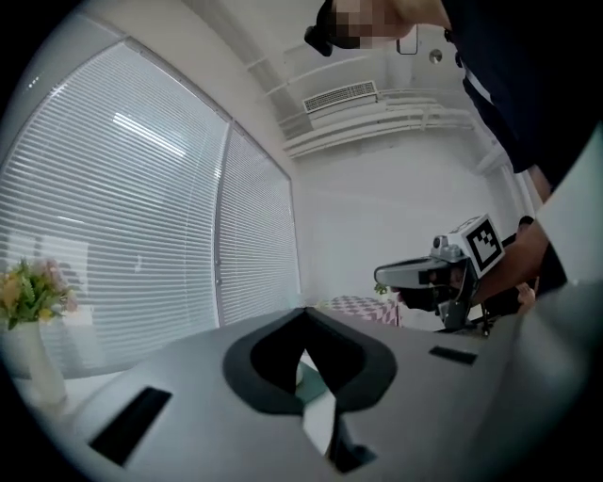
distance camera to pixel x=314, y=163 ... 197.2 centimeters.
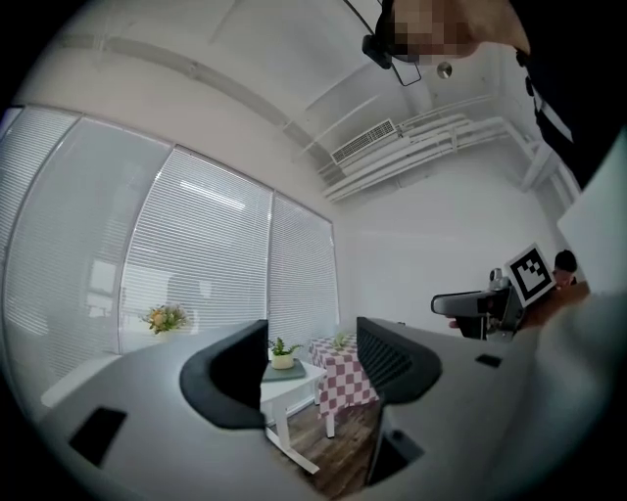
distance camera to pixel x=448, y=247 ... 134.4 centimeters.
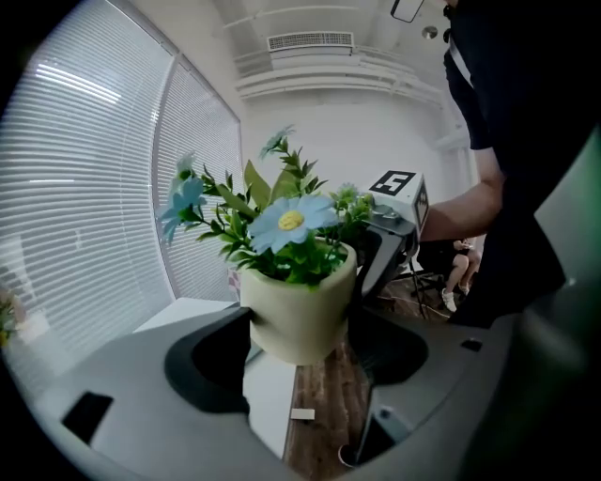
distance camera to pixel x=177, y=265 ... 59.5 centimeters.
